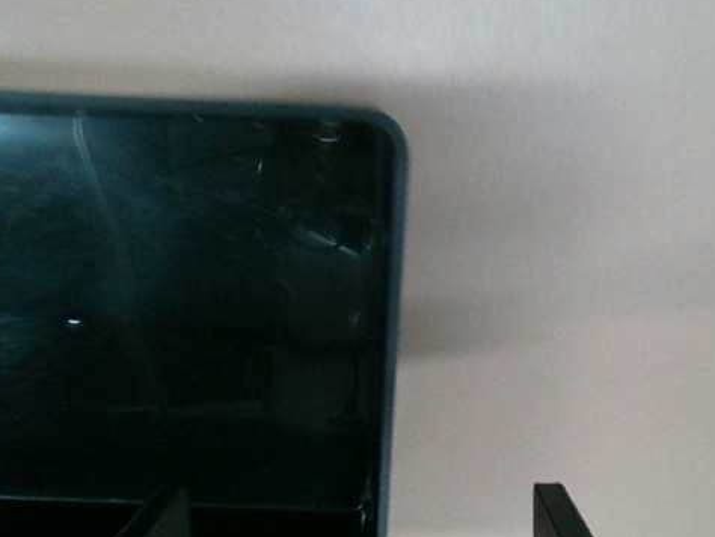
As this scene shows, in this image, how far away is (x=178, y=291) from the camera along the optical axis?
29.0cm

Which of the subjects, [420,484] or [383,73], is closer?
[383,73]

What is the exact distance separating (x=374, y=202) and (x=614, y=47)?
0.124 meters

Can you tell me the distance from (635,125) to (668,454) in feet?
0.597

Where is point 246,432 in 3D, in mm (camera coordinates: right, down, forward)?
(-59, 87, 313)

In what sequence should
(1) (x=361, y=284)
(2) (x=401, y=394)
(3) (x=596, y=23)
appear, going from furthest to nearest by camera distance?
(2) (x=401, y=394)
(1) (x=361, y=284)
(3) (x=596, y=23)

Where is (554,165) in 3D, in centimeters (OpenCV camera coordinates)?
(9.0, -4.7, 26.2)

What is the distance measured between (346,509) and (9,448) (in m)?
0.184

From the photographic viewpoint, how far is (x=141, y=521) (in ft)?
0.432

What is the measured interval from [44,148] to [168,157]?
55 mm

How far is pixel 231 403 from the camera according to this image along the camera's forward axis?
1.011 ft

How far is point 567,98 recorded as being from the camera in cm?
25.3

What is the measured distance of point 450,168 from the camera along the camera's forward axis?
10.46 inches

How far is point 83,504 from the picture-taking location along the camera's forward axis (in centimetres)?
32.9

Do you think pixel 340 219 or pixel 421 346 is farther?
pixel 421 346

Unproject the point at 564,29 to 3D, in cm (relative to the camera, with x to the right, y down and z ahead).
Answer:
(8.8, -10.2, 24.4)

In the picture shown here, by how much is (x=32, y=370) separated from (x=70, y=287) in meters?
0.053

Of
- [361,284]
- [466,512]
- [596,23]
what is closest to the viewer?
[596,23]

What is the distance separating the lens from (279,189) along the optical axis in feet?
0.892

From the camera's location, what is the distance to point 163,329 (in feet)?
0.975

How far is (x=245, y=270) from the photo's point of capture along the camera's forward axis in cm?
28.5

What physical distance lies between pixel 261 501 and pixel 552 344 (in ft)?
0.596

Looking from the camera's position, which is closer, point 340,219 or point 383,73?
point 383,73
